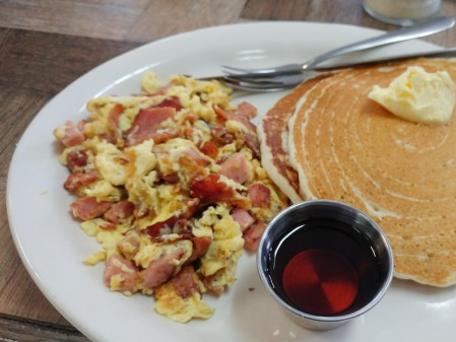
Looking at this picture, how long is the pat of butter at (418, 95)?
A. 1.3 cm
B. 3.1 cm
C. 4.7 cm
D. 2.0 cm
C.
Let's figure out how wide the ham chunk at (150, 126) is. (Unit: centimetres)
1.9 cm.
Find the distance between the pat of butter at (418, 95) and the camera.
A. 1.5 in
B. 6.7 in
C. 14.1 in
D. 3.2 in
C.
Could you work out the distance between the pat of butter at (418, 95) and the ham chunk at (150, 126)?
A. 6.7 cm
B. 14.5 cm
B.
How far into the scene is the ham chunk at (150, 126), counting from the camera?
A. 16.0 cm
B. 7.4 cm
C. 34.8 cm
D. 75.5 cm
C.
